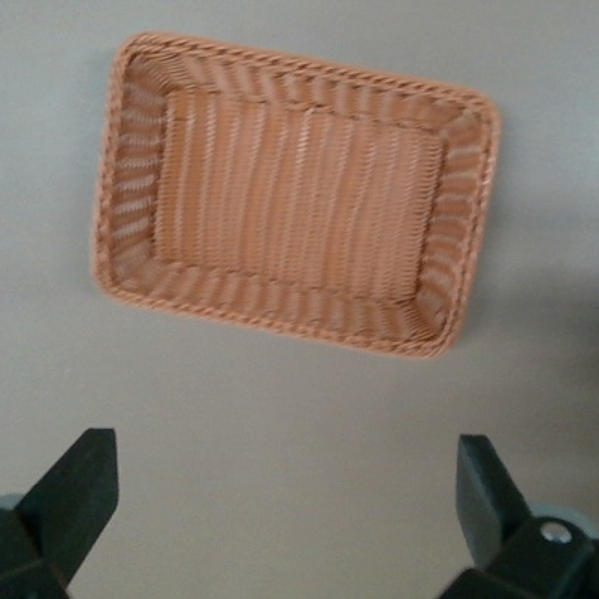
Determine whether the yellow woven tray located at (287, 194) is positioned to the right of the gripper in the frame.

no

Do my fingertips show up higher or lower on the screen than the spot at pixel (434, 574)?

higher

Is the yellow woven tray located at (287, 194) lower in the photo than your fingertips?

no

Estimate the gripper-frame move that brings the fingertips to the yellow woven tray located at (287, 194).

left 2.7cm; up 7.7cm; forward 41.7cm

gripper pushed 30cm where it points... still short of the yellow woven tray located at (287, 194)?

yes

